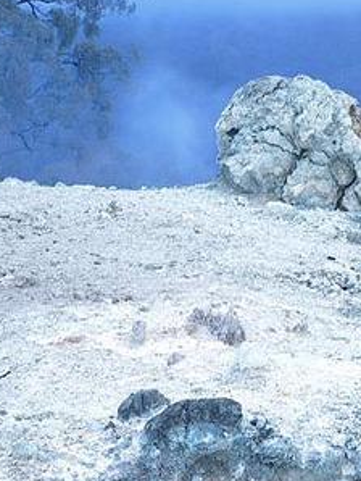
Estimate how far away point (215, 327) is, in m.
5.098
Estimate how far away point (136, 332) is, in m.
4.961
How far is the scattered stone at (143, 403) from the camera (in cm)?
393.9
